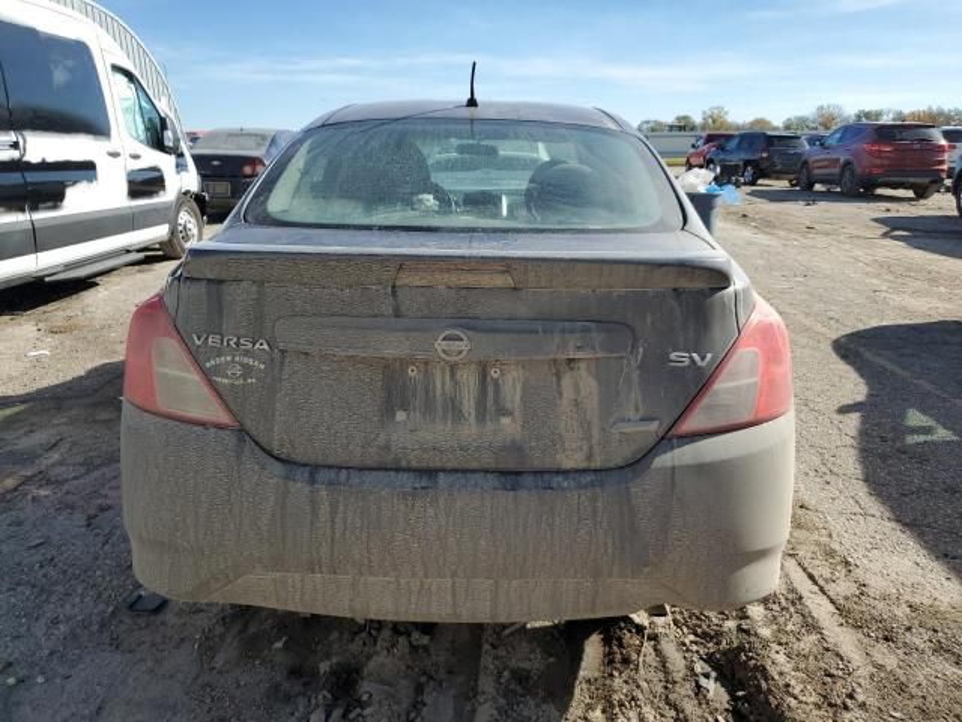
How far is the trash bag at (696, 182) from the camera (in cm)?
640.2
